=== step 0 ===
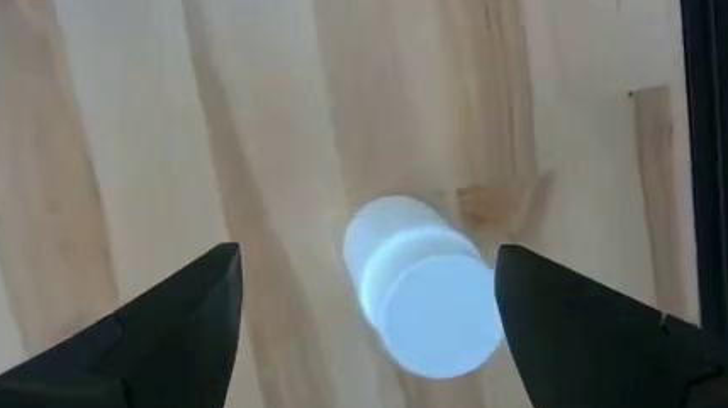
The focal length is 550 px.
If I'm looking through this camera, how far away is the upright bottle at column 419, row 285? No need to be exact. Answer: Roughly 6 inches from the viewpoint.
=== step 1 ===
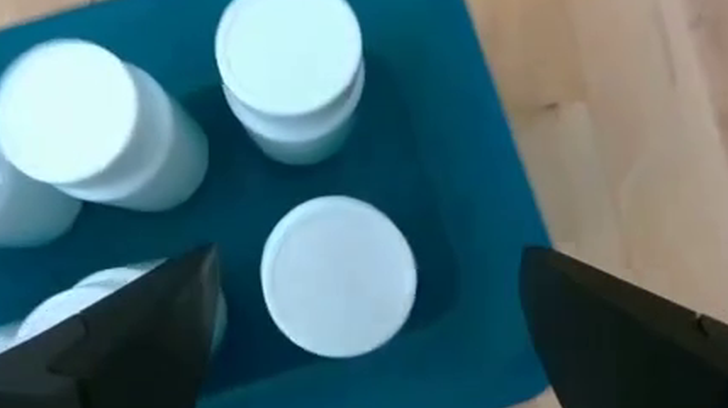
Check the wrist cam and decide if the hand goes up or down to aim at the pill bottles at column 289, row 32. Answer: Should be up.
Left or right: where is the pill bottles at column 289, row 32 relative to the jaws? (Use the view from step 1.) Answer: That's left.
